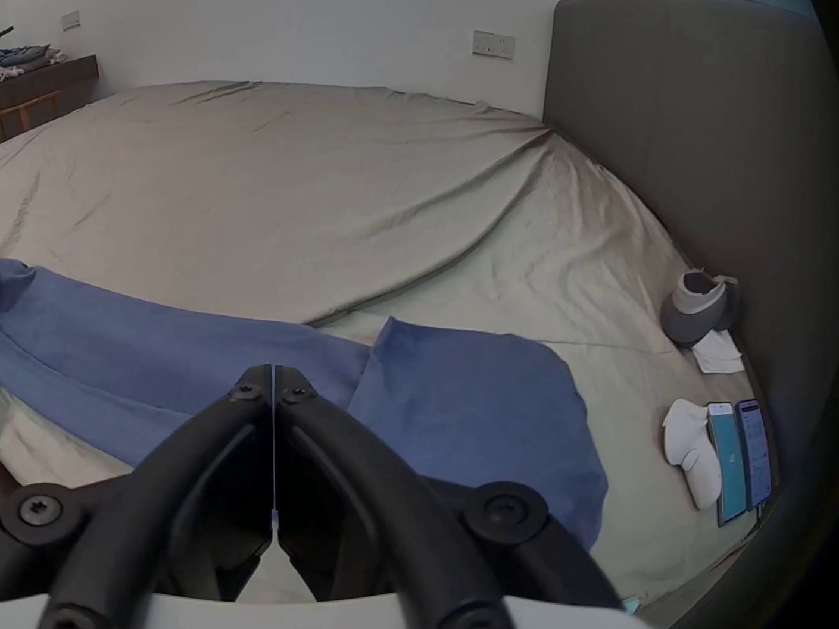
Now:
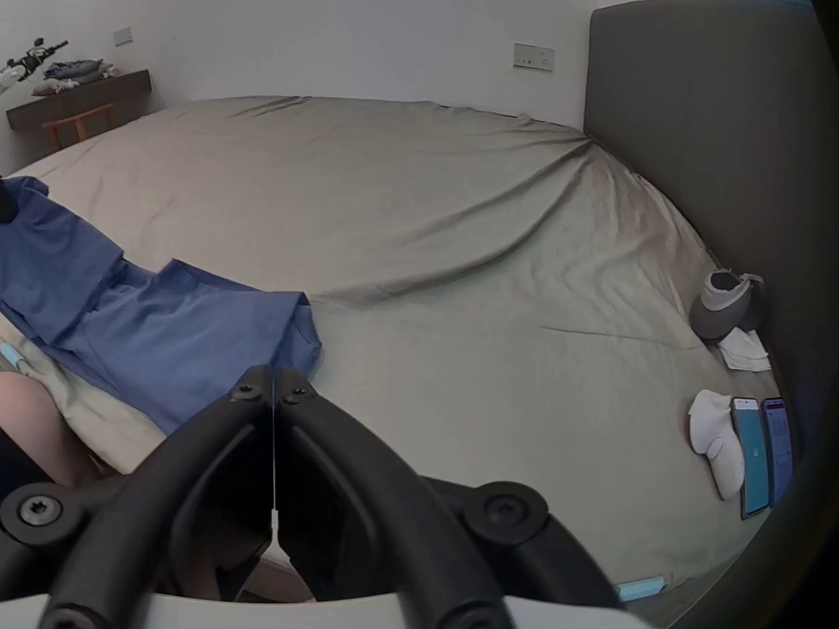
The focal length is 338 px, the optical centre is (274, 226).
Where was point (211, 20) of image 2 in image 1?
[160, 3]
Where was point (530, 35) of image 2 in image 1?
[491, 23]
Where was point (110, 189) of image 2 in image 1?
[47, 185]
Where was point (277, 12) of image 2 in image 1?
out of view
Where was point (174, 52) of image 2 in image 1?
[122, 36]
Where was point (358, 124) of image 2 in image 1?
[308, 110]
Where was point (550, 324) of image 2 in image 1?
[514, 331]
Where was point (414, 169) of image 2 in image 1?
[366, 159]
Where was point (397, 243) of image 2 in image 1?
[346, 242]
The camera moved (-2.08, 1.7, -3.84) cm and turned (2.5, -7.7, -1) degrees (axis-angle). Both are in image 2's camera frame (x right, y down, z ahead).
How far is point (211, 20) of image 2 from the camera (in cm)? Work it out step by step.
In image 1: (160, 3)
Lens distortion: too large to triangulate
Estimated depth ≈ 149.5 cm
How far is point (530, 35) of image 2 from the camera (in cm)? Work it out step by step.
In image 1: (491, 23)
Lens distortion: too large to triangulate
Estimated depth ≈ 91.6 cm
